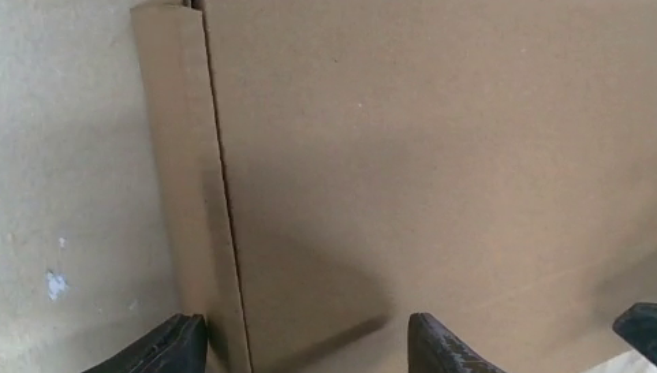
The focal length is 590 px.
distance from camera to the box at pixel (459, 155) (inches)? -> 6.1 inches
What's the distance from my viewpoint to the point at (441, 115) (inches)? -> 5.9 inches
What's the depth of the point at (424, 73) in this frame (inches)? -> 5.7 inches
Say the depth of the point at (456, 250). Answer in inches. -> 6.4 inches
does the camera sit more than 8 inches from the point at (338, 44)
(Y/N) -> N
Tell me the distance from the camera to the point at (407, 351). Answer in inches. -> 5.9 inches
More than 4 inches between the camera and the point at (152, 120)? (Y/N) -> Y
